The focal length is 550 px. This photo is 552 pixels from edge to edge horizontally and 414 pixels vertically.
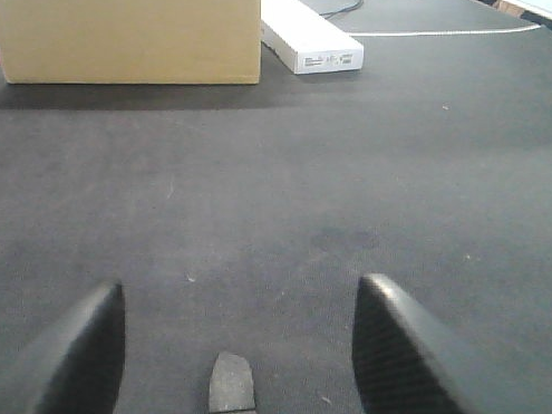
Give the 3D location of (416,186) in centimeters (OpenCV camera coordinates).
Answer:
(17.2, -2.5, 69.3)

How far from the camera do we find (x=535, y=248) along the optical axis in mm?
592

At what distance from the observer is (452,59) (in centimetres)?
116.8

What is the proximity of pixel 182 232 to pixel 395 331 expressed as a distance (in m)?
0.502

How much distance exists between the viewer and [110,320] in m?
0.104

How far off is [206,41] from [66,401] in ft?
3.029

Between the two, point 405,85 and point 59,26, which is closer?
point 59,26

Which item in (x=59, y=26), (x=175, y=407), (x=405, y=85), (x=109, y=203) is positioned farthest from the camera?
(x=405, y=85)

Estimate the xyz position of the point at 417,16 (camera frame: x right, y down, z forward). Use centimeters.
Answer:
(38.3, -51.8, 150.9)

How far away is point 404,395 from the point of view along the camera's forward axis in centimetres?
9.7

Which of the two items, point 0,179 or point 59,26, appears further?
point 59,26

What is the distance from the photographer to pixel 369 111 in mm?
906

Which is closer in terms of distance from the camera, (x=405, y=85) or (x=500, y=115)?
(x=500, y=115)

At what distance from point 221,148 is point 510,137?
16.61 inches

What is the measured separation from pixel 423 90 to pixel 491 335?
1.992ft

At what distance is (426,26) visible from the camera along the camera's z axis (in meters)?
1.411

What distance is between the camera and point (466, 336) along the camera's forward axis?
48.0 cm

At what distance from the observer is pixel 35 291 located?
1.635 ft

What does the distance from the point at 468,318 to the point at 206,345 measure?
0.226 meters

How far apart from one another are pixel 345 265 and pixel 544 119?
1.737 ft

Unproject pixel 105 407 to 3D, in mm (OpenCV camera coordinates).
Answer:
(-32, 38, 106)

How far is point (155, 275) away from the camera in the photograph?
1.724 feet

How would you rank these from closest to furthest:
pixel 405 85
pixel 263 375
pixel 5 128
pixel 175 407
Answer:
pixel 175 407
pixel 263 375
pixel 5 128
pixel 405 85
